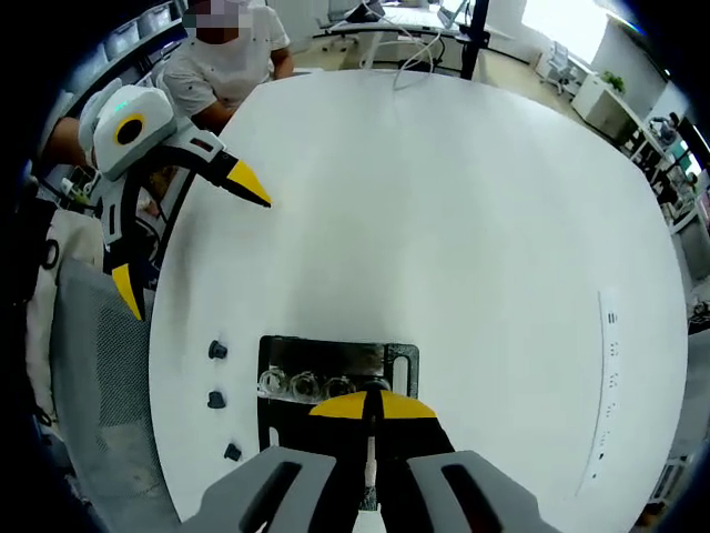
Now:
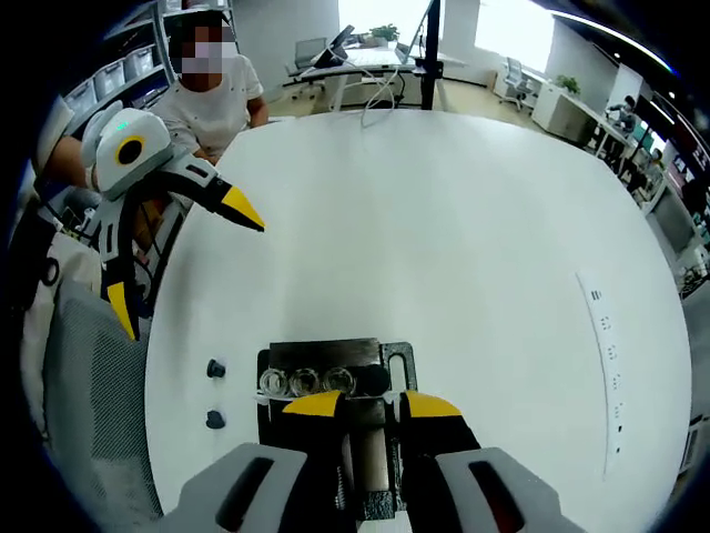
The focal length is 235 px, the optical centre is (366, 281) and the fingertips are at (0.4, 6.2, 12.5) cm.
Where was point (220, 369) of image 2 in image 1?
[222, 351]
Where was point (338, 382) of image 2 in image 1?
[338, 390]
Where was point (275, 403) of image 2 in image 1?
[277, 401]
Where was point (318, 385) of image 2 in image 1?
[318, 392]
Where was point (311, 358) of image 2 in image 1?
[312, 360]
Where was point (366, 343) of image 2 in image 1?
[371, 352]
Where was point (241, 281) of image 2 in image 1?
[246, 258]
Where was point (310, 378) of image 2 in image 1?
[310, 383]
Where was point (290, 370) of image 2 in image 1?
[290, 371]
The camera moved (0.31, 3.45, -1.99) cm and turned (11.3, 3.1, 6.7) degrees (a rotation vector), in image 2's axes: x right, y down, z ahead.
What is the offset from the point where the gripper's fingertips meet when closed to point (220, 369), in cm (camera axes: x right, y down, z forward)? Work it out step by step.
In image 1: (222, 351)
Lens distortion: noticeable, but triangulation still works here
With the camera's turn undone = (222, 351) rotated by (-11.3, -3.1, -6.7) degrees = (202, 429)
Parallax in y = 429 - 369 = 60 px
Pixels from centre = 429 - 281 = 148 px
Depth = (focal length * move down - pixels from centre * move ahead) / parallax = (235 * 3.45 - 148 * (-1.99)) / 60 = (810.75 - (-294.52)) / 60 = 1105.27 / 60 = 18.4 cm
Right of the camera ≈ -14.1 cm
Down from the camera ≈ 8.5 cm
Offset = (right, down, depth) - fingertips = (-14.1, 8.5, 18.4) - (0.4, 6.2, 12.5) = (-14.5, 2.3, 5.9) cm
Is that point where the fingertips would close? no
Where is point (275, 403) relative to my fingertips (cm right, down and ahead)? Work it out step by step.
In image 1: (277, 401)
Lens distortion: noticeable, but triangulation still works here
With the camera's turn undone = (277, 401) rotated by (-11.3, -3.1, -6.7) degrees = (268, 483)
Parallax in y = 483 - 403 = 80 px
Pixels from centre = 483 - 281 = 202 px
Depth = (focal length * move down - pixels from centre * move ahead) / parallax = (235 * 3.45 - 202 * (-1.99)) / 80 = (810.75 - (-401.98)) / 80 = 1212.73 / 80 = 15.2 cm
Right of the camera ≈ -6.9 cm
Down from the camera ≈ 9.3 cm
Offset = (right, down, depth) - fingertips = (-6.9, 9.3, 15.2) - (0.4, 6.2, 12.5) = (-7.3, 3.1, 2.7) cm
Is that point where the fingertips would close? no
